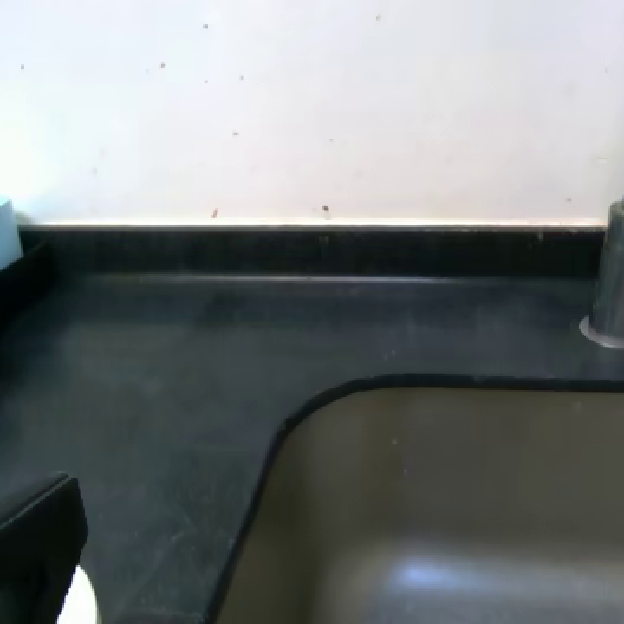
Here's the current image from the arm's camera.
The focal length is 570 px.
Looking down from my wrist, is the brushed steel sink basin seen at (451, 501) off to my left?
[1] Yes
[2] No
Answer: [2] No
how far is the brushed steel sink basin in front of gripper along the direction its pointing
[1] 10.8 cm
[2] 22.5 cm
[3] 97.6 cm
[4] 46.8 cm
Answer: [2] 22.5 cm
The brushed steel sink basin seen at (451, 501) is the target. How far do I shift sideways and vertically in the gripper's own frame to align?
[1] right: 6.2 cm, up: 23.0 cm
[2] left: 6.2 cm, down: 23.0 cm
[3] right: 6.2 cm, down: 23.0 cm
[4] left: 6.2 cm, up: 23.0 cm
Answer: [3] right: 6.2 cm, down: 23.0 cm
